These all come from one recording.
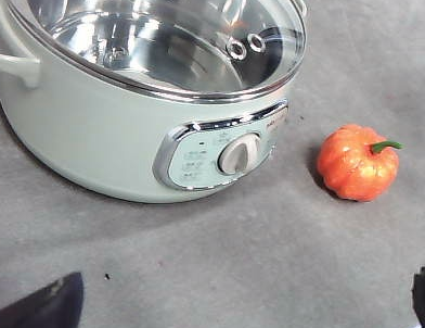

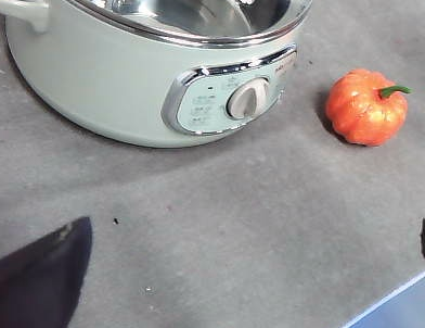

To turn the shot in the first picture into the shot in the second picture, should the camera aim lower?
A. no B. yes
B
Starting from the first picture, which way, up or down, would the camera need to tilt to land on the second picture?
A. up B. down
B
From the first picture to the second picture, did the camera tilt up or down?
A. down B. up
A
